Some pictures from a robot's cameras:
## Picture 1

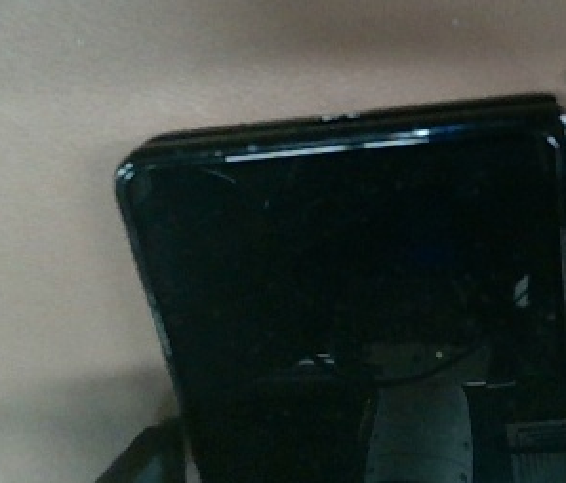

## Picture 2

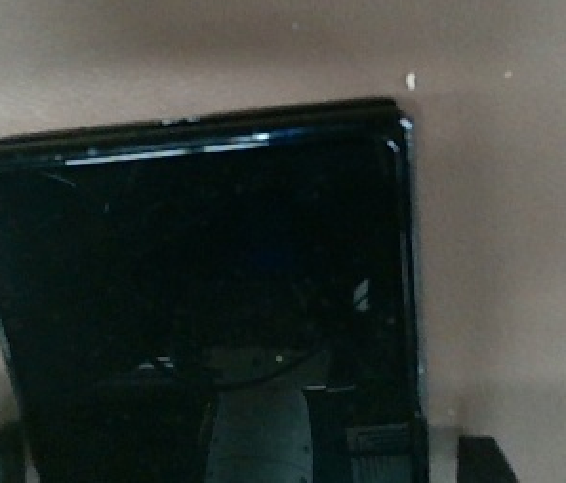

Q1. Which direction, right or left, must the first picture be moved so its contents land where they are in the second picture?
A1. left

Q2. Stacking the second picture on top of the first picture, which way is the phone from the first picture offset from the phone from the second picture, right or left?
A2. right

